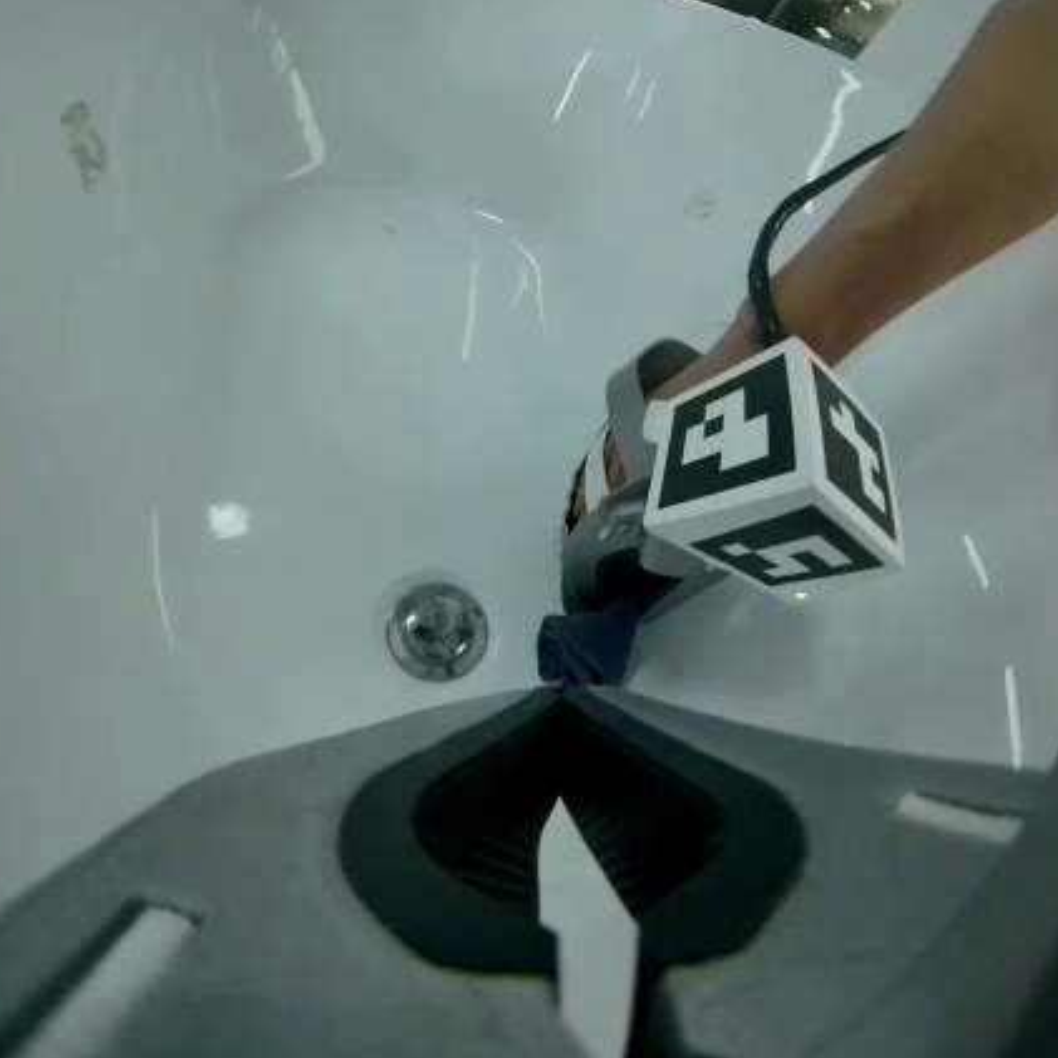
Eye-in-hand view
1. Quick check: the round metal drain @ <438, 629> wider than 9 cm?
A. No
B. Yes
A
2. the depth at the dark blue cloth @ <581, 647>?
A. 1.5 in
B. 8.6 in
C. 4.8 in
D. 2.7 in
B
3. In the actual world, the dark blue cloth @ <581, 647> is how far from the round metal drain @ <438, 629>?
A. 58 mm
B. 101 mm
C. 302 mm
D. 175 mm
B
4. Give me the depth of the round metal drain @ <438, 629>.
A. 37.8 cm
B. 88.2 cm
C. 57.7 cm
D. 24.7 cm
D
